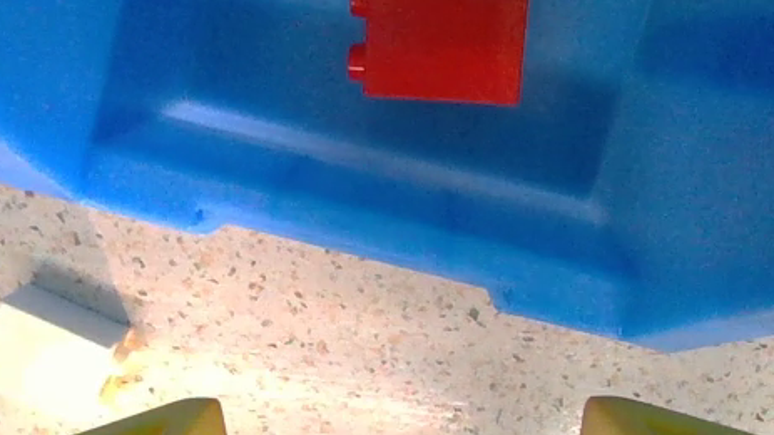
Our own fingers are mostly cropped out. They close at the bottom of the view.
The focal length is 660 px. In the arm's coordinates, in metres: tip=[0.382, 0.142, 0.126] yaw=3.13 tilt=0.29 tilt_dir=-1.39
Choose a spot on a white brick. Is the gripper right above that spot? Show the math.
White brick: at (52, 352)
Where the gripper would land: (414, 288)
Error right in the image ~ -0.117 m
Error up in the image ~ -0.035 m
Image right, in the arm's axes = (cos(yaw), sin(yaw)) = (cos(3.13), sin(3.13)) = (-1.000, 0.012)
Image up, in the arm's axes = (-sin(yaw), cos(yaw)) = (-0.012, -1.000)
Move = error right * image right + error up * image up = -0.117 * (-1.000, 0.012) + (-0.035) * (-0.012, -1.000) = (0.117, 0.034) m
New position = tip + move = (0.382, 0.142) + (0.117, 0.034) = (0.499, 0.176) m
Length of the move = sqrt(0.117**2 + 0.034**2) = 0.122 m
Lined up (within 0.02 m)? 0.122 >= 0.02, so no
